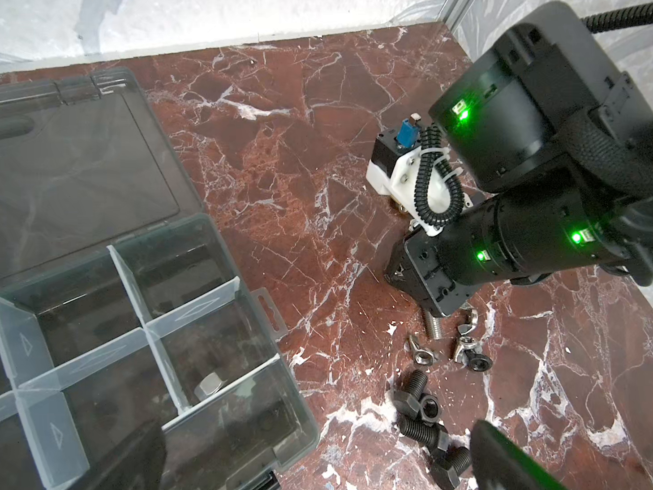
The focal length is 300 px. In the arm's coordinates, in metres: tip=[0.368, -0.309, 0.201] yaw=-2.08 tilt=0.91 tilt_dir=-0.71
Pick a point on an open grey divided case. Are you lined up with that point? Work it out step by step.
Open grey divided case: at (281, 369)
Spot straight below the gripper: (261, 423)
Offset right in the image ≈ 0.009 m
Offset up in the image ≈ 0.036 m
Image right, in the arm's axes = (cos(yaw), sin(yaw)) = (cos(-2.08), sin(-2.08)) = (-0.487, -0.873)
Image up, in the arm's axes = (-sin(yaw), cos(yaw)) = (0.873, -0.487)
Move = offset right * image right + offset up * image up = 0.009 * (-0.487, -0.873) + 0.036 * (0.873, -0.487) = (0.027, -0.025) m
Goal = tip + move = (0.368, -0.309) + (0.027, -0.025) = (0.395, -0.334) m
Length of the move = sqrt(0.027^2 + (-0.025)^2) = 0.037 m
Lined up (within 0.02 m)? 0.037 >= 0.02, so no
